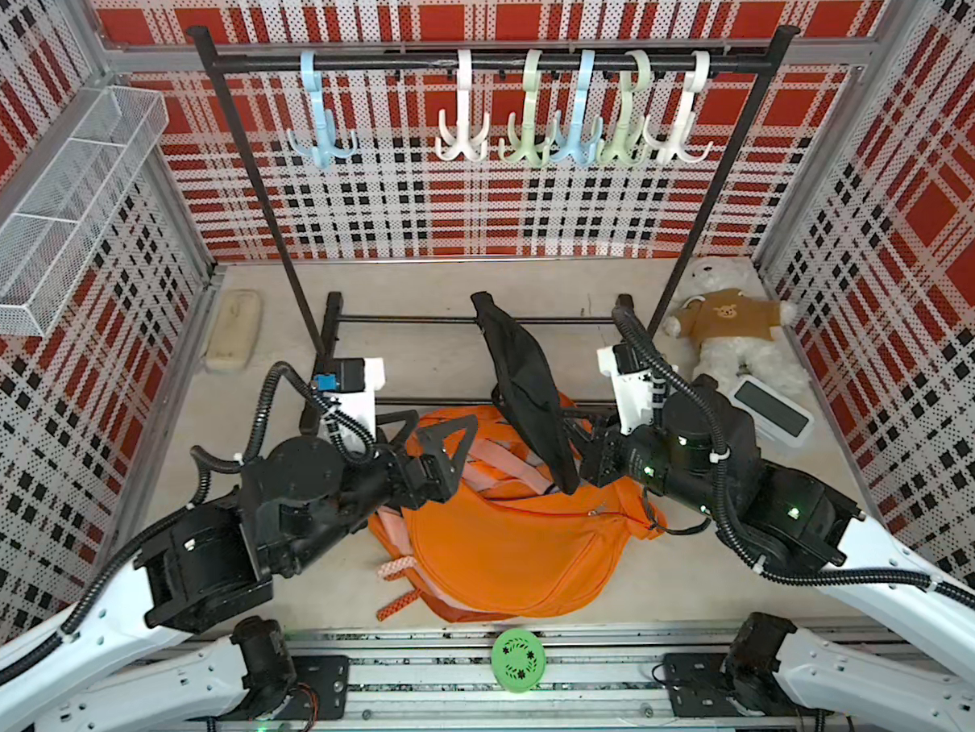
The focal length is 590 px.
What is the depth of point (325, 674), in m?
0.754
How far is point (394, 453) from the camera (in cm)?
51.3
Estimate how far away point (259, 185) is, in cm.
77.2
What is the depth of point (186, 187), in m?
1.119
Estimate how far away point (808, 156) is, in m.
1.073
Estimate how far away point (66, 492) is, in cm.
84.5
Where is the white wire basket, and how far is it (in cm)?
(21, 280), 69.5 cm
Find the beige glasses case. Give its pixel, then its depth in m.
(238, 314), 1.100 m
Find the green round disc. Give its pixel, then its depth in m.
(518, 657), 0.733 m
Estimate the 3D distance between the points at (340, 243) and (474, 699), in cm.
87.1
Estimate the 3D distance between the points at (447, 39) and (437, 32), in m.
0.021
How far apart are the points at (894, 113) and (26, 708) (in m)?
1.247
